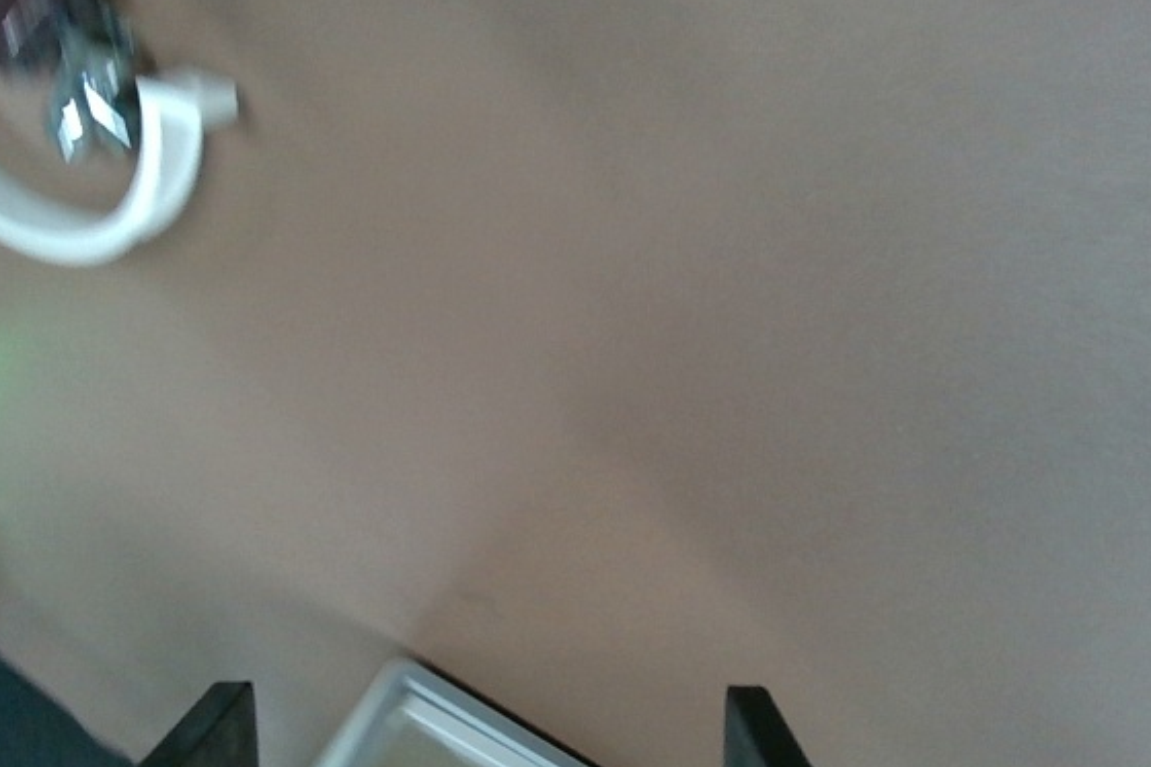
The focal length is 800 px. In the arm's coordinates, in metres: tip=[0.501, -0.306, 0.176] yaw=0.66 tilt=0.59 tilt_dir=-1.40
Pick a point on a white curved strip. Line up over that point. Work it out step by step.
White curved strip: pixel (186, 101)
Going straight down, the gripper lands at: (650, 332)
Offset right in the image ≈ -0.173 m
Offset up in the image ≈ 0.081 m
Image right, in the arm's axes = (cos(yaw), sin(yaw)) = (cos(0.66), sin(0.66)) = (0.790, 0.613)
Image up, in the arm's axes = (-sin(yaw), cos(yaw)) = (-0.613, 0.790)
Move = offset right * image right + offset up * image up = -0.173 * (0.790, 0.613) + 0.081 * (-0.613, 0.790) = (-0.186, -0.042) m
New position = tip + move = (0.501, -0.306) + (-0.186, -0.042) = (0.315, -0.348) m
Length of the move = sqrt((-0.186)^2 + (-0.042)^2) = 0.191 m
Lined up before the move (within 0.02 m)? 0.191 >= 0.02, so no
